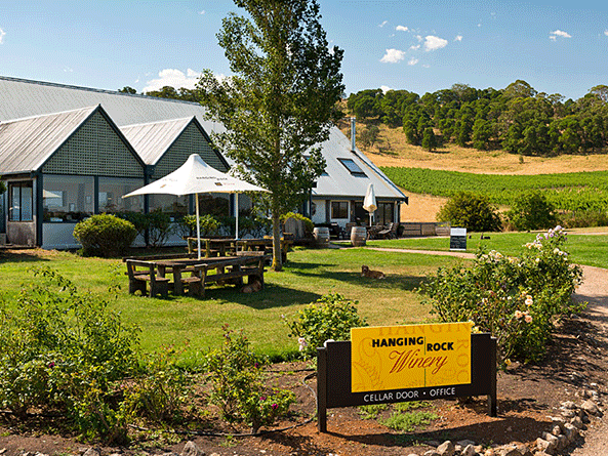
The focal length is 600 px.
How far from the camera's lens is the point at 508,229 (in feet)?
147

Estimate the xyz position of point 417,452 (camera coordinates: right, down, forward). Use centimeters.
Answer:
(90, 177, 480)

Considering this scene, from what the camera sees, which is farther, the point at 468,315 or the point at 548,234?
the point at 548,234

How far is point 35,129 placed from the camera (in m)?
22.8

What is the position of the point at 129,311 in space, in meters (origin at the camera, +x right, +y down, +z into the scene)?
(-2.94, 1.40, 10.05)

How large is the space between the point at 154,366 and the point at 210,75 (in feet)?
43.5

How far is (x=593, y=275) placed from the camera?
16.9m

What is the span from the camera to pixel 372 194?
33.6 metres

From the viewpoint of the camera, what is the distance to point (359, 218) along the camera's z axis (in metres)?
37.8

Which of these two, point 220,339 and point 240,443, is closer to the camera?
point 240,443

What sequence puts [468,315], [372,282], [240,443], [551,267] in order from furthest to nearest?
[372,282] > [551,267] > [468,315] > [240,443]

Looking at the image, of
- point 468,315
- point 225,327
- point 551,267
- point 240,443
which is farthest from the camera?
point 551,267

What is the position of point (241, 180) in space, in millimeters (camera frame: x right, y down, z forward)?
(-1670, -1258, 15991)

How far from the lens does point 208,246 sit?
16.9m

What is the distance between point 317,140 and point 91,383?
13.4 m

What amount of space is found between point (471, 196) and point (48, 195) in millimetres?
31670

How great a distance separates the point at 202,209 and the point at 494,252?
17.9 metres

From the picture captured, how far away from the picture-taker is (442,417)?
5.63 m

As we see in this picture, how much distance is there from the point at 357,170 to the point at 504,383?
3345 cm

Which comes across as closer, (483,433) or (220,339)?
(483,433)

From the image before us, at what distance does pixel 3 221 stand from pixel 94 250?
4846 mm

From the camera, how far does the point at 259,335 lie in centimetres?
855

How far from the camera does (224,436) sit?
4.98 meters
